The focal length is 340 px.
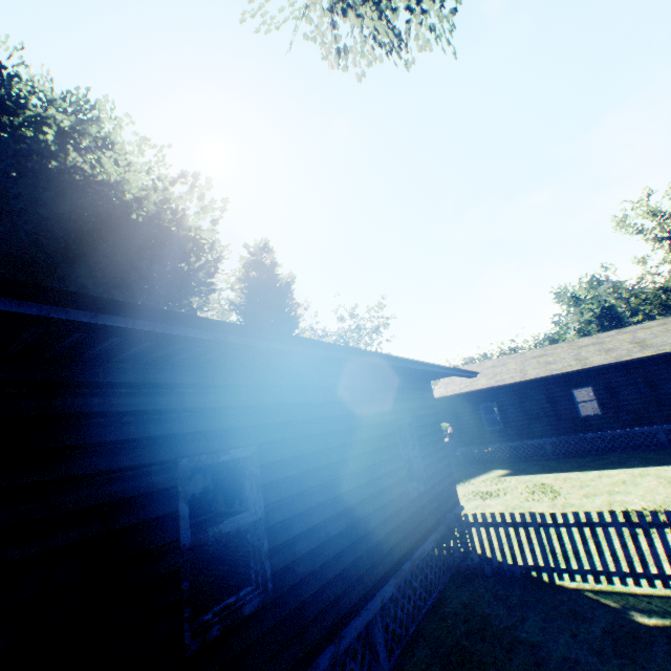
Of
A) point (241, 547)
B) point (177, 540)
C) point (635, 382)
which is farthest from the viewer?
point (635, 382)

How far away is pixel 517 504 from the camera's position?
1180cm

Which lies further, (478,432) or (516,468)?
(478,432)

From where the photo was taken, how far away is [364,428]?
6242 mm

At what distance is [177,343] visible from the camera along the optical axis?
2.42 metres

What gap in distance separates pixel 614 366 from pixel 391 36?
64.2 ft

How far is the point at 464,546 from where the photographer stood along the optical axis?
7.50m

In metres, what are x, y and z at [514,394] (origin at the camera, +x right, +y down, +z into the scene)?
(10.91, 3.61, 20.47)

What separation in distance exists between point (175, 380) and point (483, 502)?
13.2 m

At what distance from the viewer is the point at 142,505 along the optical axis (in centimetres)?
289

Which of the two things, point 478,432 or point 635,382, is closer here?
point 635,382

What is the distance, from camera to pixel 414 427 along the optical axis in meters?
8.16

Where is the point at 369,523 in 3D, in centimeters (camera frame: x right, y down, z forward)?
(56, 310, 552)

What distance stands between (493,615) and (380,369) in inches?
187

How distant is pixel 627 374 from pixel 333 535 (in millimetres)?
20122

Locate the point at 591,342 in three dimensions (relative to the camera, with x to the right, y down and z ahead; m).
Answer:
(16.33, 0.43, 21.38)

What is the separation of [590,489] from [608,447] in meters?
7.69

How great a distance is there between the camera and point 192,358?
3344mm

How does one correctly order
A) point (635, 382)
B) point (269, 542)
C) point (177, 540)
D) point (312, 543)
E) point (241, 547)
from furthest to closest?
point (635, 382), point (241, 547), point (312, 543), point (269, 542), point (177, 540)

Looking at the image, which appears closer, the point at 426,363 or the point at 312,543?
the point at 312,543

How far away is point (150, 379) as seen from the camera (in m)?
3.26

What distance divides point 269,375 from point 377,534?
3.37 meters

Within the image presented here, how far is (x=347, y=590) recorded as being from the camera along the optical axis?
465 centimetres
